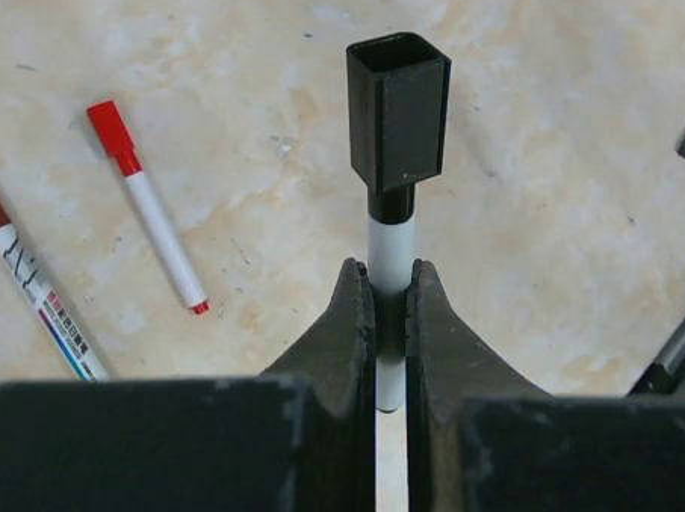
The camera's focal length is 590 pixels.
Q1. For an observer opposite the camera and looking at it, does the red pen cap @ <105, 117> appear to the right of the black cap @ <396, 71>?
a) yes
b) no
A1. a

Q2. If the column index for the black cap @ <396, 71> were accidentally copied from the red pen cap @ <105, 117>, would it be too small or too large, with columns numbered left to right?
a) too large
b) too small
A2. b

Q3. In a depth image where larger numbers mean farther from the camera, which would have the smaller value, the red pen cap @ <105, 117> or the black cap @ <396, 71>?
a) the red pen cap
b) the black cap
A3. b

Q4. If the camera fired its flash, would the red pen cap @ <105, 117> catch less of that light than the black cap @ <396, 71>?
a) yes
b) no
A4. a

